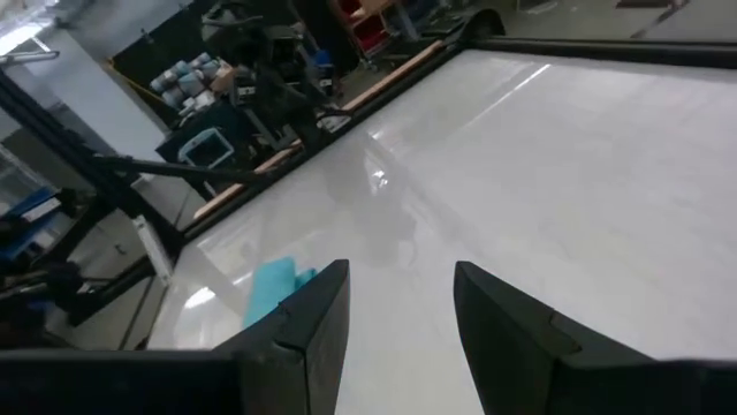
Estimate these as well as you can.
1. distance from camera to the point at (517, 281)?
0.290 metres.
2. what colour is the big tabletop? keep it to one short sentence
the tabletop is white.
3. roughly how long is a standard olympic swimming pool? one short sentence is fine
an olympic swimming pool is 50 metres long.
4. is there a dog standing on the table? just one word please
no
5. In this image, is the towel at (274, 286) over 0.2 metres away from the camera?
Yes.
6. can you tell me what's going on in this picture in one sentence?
a dark two-fingered gripper is held over a big shiny table with a folded piece of fabric on it, and there's a cluttered workspace with equipment and a pile of rolled items behind.
